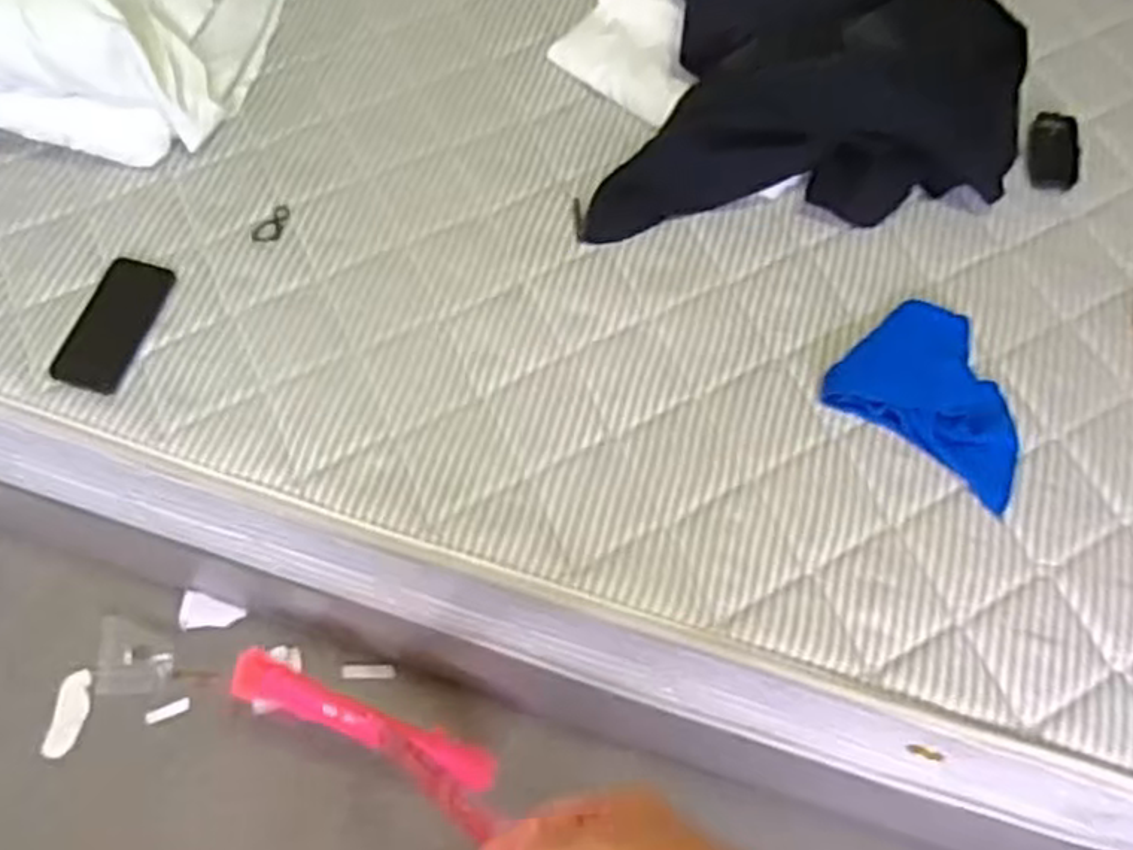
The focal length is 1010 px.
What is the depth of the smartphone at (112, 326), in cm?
109.2
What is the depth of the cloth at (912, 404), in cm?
107.1
